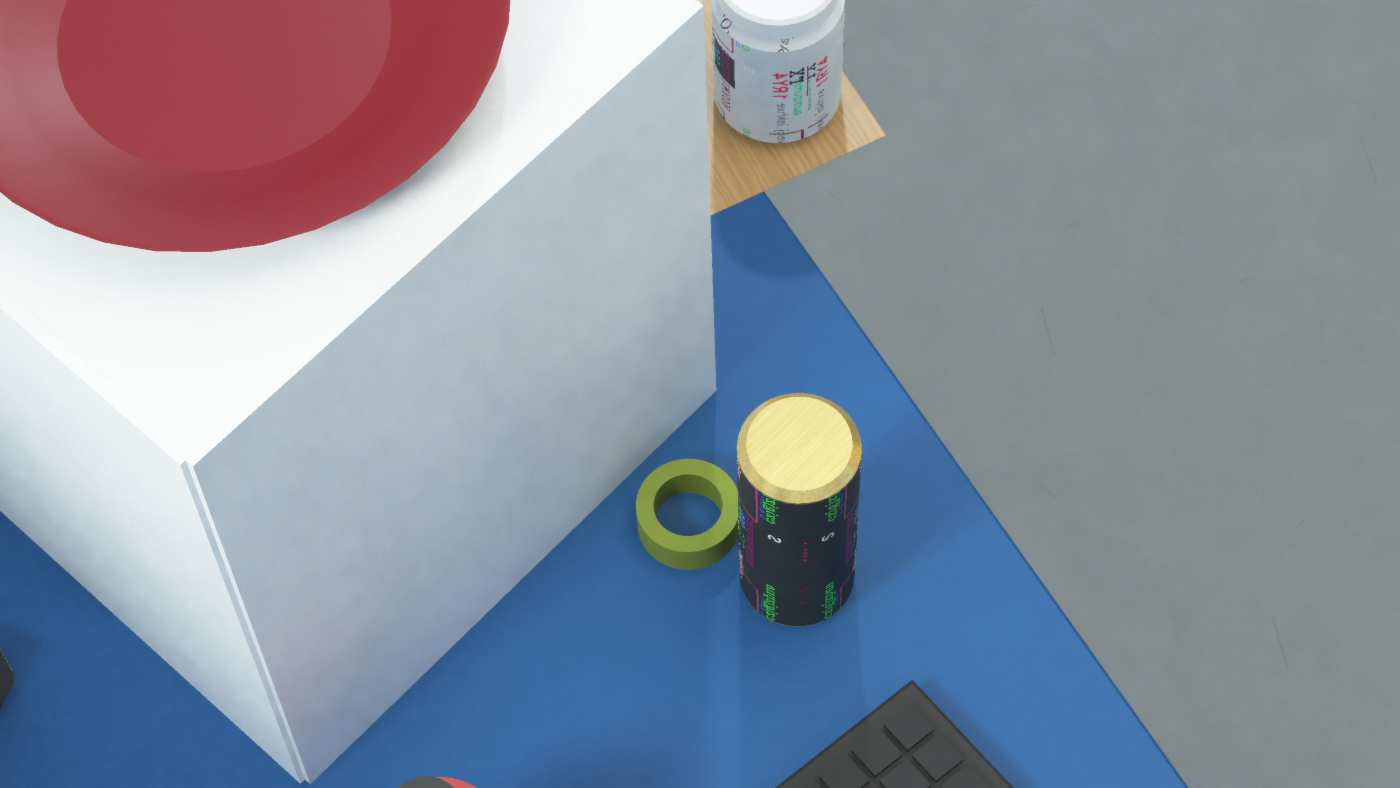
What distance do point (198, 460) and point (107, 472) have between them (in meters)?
0.11

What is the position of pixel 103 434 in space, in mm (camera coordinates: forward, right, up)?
(1124, -224, -15)

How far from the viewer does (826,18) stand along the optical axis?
1.42 metres

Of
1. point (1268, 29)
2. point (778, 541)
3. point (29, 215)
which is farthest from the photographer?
point (1268, 29)

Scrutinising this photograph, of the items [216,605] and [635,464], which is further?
[635,464]

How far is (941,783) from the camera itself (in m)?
1.32

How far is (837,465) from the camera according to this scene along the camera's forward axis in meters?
1.26

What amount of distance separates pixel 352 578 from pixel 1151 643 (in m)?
1.07

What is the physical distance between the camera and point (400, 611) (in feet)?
4.25

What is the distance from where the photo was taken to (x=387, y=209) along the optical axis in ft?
3.67

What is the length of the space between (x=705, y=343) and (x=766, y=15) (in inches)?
6.30

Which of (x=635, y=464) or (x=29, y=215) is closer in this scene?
(x=29, y=215)

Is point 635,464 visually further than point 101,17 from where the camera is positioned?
Yes

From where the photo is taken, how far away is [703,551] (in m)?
1.37

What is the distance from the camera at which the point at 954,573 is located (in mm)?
1382

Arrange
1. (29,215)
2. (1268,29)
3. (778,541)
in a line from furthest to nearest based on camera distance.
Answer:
1. (1268,29)
2. (778,541)
3. (29,215)

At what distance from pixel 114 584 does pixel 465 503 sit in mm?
171

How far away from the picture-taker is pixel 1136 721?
1.34 m

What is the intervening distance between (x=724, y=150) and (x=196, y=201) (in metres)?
0.44

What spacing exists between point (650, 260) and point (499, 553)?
163mm

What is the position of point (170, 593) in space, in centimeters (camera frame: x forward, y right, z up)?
(124.7, -22.1, -8.3)

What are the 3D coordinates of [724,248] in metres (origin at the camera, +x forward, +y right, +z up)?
(1.470, 0.012, 0.072)

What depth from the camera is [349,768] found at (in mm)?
1342
